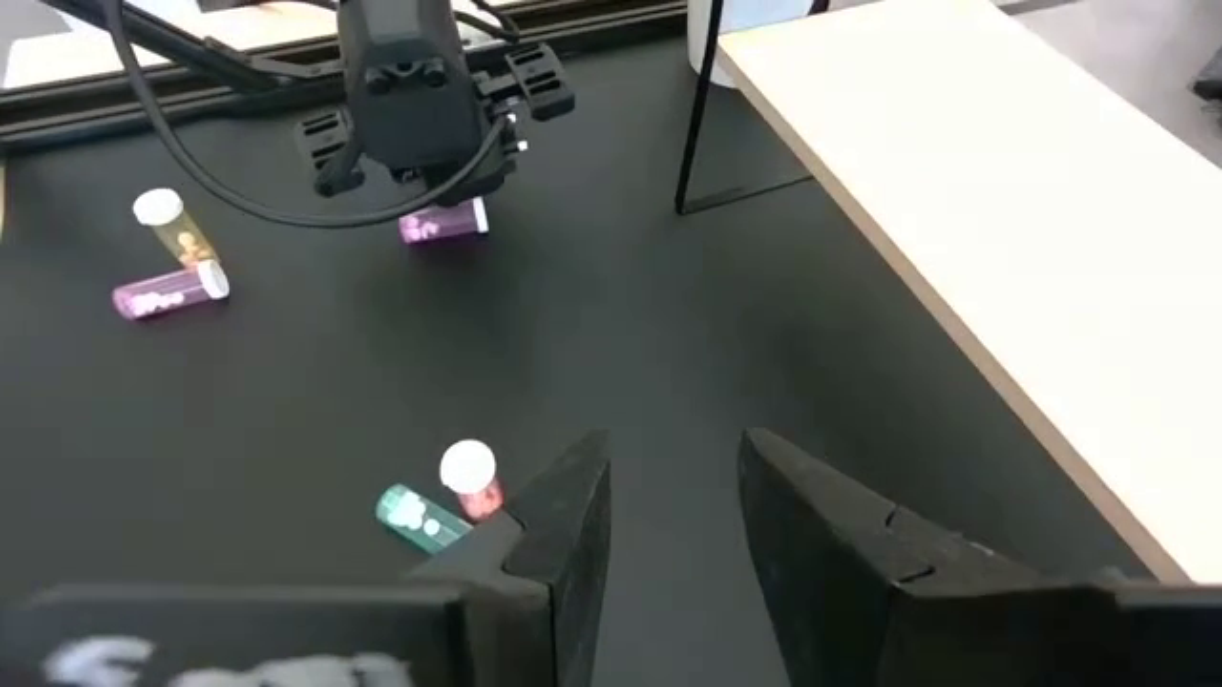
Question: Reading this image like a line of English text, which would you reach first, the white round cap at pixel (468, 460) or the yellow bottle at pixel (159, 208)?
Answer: the yellow bottle

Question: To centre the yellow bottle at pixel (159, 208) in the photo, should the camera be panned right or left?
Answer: left

